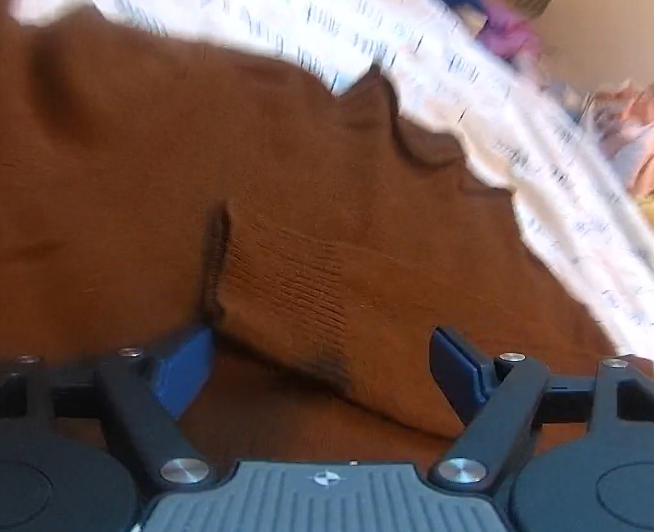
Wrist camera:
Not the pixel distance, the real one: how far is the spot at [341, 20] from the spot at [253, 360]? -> Roughly 29.7 cm
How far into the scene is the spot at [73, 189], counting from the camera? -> Roughly 14.7 cm
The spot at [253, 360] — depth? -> Roughly 16.3 cm
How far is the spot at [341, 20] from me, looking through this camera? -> Roughly 34.6 cm
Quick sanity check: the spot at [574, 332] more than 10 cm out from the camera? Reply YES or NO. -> YES
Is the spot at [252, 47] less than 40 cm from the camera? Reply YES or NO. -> YES
